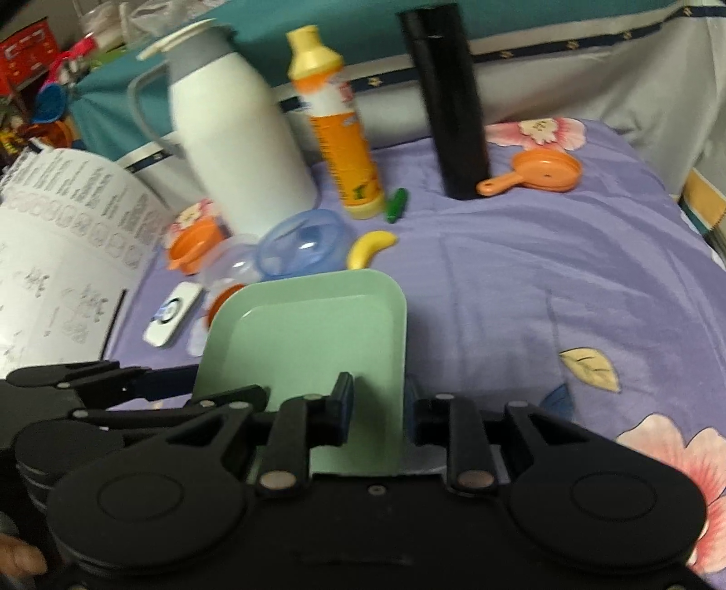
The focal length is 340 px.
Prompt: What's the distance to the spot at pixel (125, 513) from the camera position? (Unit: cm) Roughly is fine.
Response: around 4 cm

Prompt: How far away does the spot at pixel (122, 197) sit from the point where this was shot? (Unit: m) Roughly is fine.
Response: around 0.48 m

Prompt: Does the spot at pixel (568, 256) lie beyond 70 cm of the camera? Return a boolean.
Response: false

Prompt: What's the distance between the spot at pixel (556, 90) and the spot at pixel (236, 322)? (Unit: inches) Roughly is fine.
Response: around 19 in

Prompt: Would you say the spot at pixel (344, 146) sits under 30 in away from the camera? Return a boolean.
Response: true

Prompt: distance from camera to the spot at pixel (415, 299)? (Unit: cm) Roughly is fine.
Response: around 30 cm

